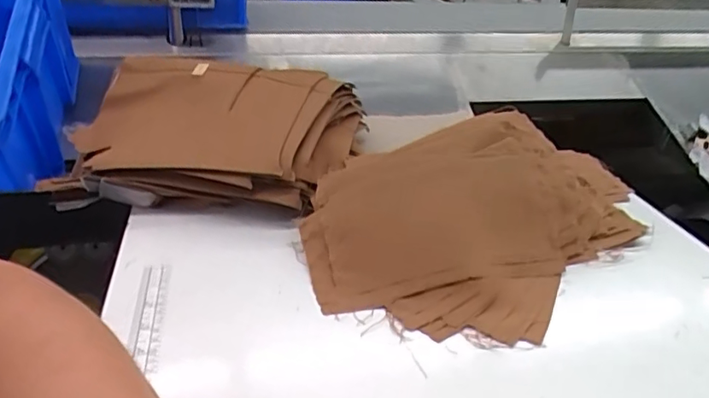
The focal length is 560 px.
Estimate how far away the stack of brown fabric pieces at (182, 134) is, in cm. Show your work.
Opposite edges: (65, 132), (355, 136)
Physical size ≈ 32.2 cm
Size in the image = √((355 − 65)² + (136 − 132)²) = 290 px
Distance = focal length × physical size / size in the image = 560 × 32.2 / 290 = 62.2 cm
